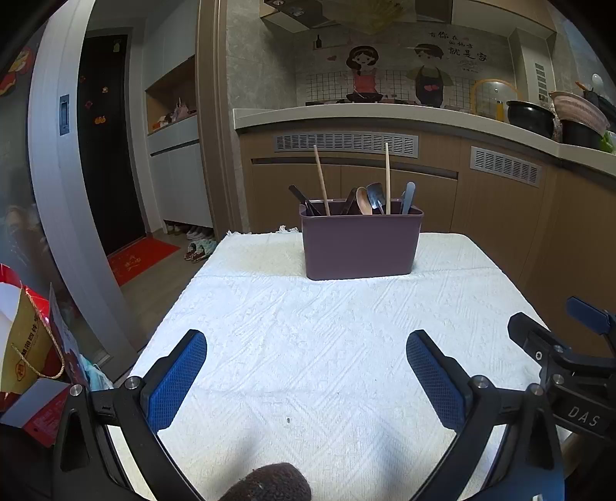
Input: What's the depth of the spot at <383, 106> in this frame? I need it in m.
Output: 0.644 m.
Input: Need the camera-distance difference: the spot at <211, 284> minus the spot at <480, 361>. I need it in m.
Output: 0.168 m.
Input: Tell me the distance from the viewpoint to the spot at <429, 162>. I need it in m.
Output: 0.688 m.
Input: Distance from camera: which is greater, the spot at <230, 72> or the spot at <183, 267>?
Output: The spot at <183, 267>.
Input: What distance is there between the spot at <211, 284> and the spot at <429, 162>? I need it in m.
Output: 0.765 m.
Input: Depth estimate for the spot at <165, 137>, please. I need it in m.
Output: 1.455 m.
